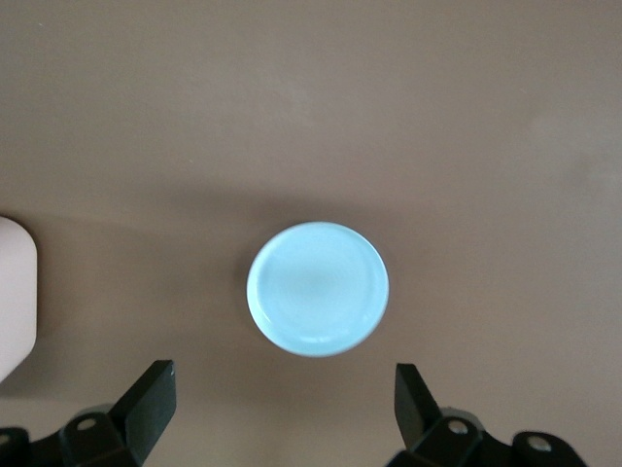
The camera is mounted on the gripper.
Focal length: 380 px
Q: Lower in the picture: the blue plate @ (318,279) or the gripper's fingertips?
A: the gripper's fingertips
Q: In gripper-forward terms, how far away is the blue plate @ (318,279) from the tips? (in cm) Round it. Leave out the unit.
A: 34
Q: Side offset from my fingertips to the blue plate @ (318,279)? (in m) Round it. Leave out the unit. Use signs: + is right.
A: 0.02
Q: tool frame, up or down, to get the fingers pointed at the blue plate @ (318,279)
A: down
